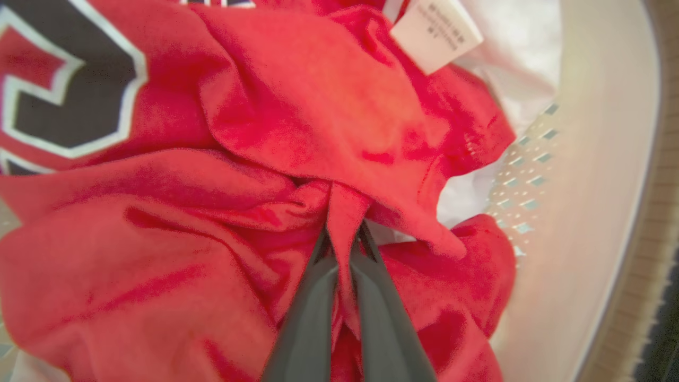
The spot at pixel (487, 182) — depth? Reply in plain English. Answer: Roughly 26.4cm from the viewpoint.
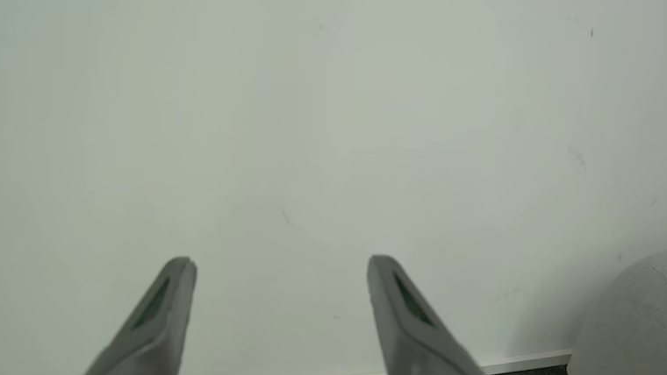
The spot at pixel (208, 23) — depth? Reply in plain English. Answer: Roughly 50.0cm from the viewpoint.
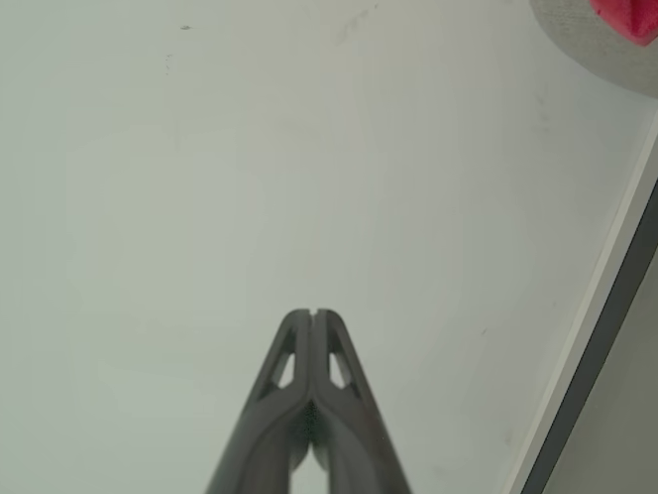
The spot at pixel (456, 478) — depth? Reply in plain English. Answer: Roughly 75.1cm from the viewpoint.
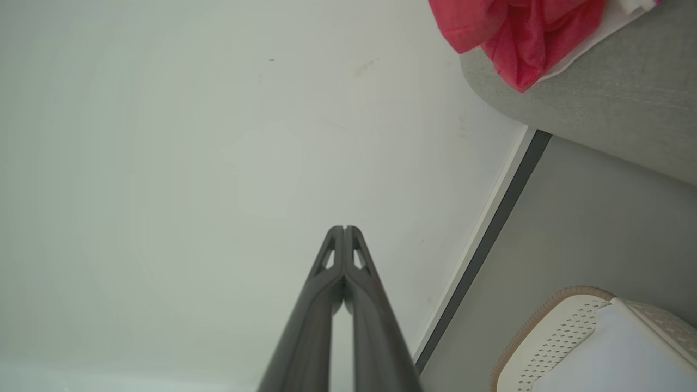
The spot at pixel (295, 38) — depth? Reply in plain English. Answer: Roughly 44.9cm from the viewpoint.
